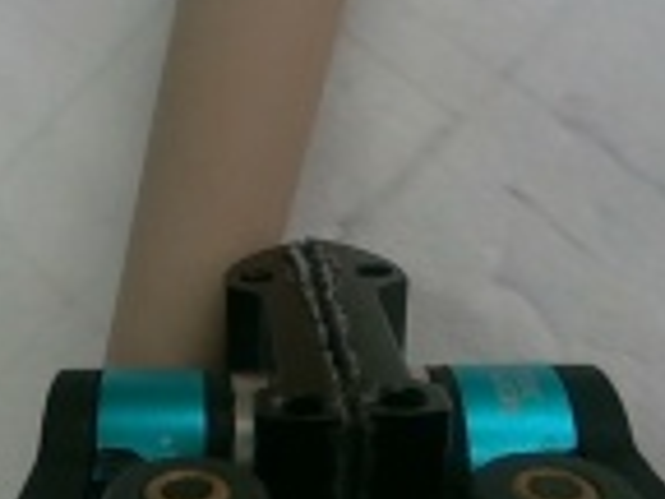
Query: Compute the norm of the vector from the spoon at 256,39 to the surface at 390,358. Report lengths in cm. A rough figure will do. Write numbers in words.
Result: Four centimetres
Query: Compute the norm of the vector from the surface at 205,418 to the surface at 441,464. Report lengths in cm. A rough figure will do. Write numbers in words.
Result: Two centimetres
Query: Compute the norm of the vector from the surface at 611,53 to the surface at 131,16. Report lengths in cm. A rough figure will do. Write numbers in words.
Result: Six centimetres
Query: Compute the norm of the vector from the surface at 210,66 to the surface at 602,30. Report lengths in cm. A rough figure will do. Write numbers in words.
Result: Five centimetres
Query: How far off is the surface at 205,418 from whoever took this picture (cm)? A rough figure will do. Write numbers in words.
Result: Eight centimetres
